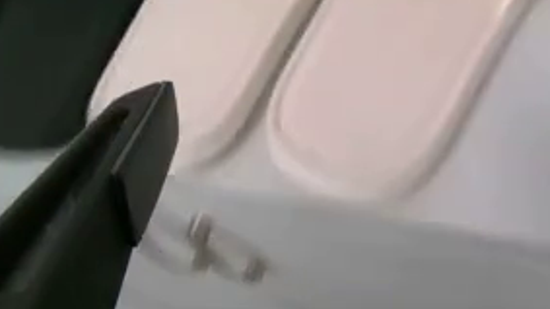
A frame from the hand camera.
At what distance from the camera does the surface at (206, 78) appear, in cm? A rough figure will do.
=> Around 32 cm.
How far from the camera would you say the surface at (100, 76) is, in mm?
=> 350 mm.
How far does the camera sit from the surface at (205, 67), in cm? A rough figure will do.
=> I'd estimate 32 cm.
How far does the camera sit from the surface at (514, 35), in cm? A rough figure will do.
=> Roughly 28 cm from the viewpoint.
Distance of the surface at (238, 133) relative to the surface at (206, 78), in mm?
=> Looks like 31 mm.
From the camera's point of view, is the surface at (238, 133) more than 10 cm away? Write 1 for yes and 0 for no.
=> 1
